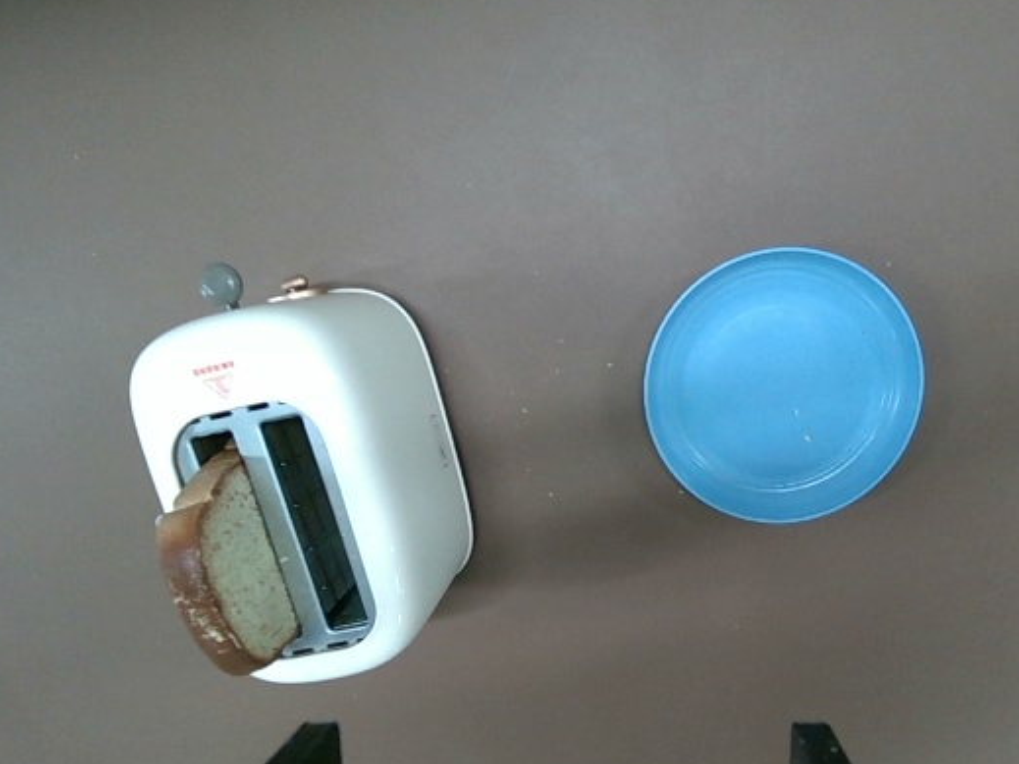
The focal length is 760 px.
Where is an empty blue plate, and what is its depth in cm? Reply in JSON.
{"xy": [782, 385], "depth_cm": 55.5}
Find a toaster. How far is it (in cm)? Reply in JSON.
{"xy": [395, 423], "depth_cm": 45.7}
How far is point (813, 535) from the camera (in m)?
0.591
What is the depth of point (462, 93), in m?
0.519
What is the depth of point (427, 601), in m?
0.471
